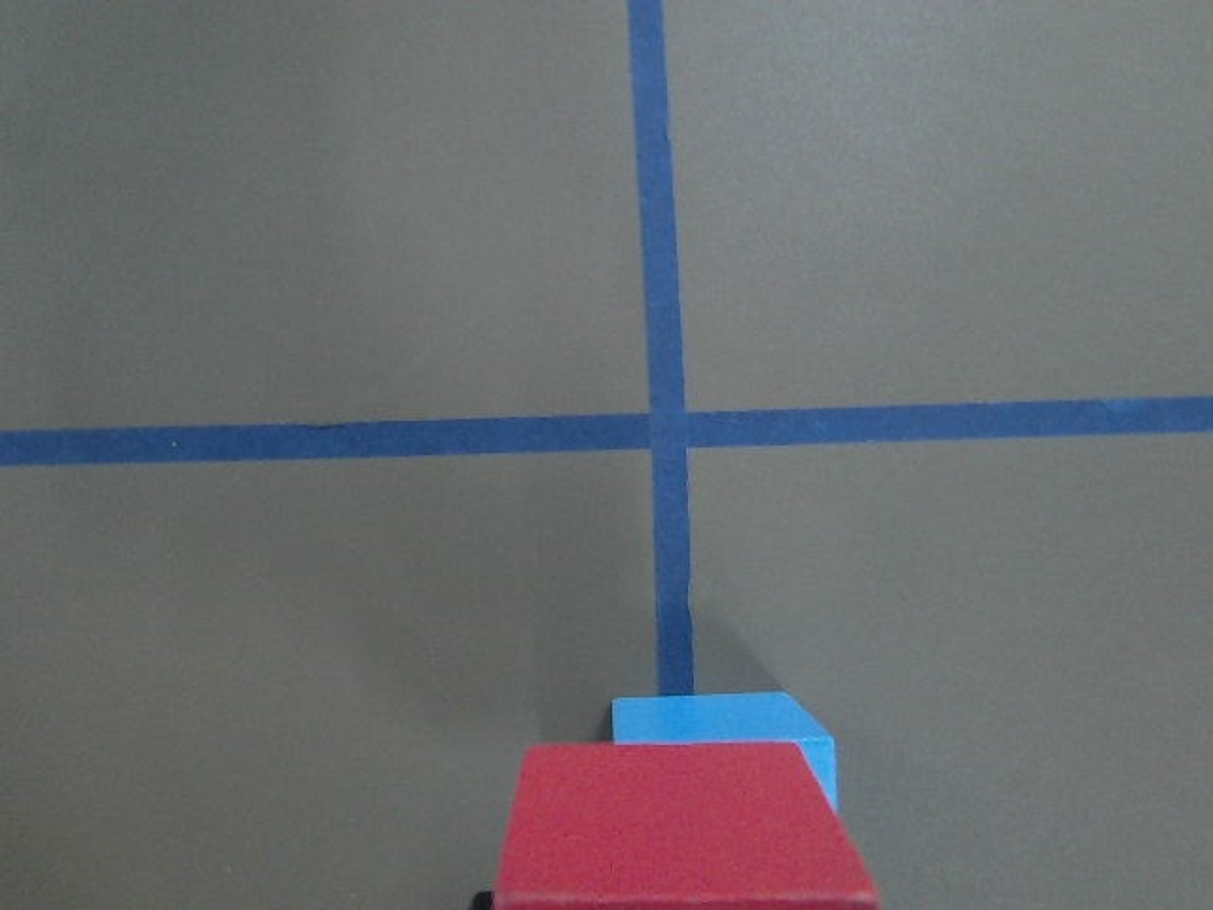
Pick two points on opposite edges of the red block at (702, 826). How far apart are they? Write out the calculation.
Actual span ≈ 5.2 cm
Edge pixels: (510, 826), (842, 826)
Span in pixels = 842 - 510 = 332 px
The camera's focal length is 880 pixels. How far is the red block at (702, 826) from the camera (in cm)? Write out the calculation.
Depth = focal length × actual span / span in pixels = 880 × 5.2 / 332 = 13.8 cm
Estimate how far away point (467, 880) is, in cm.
23.7
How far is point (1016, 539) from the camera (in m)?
0.242
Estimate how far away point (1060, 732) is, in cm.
23.9
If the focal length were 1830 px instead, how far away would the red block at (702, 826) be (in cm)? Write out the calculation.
Depth = focal length × actual span / span in pixels = 1830 × 5.2 / 332 = 28.7 cm
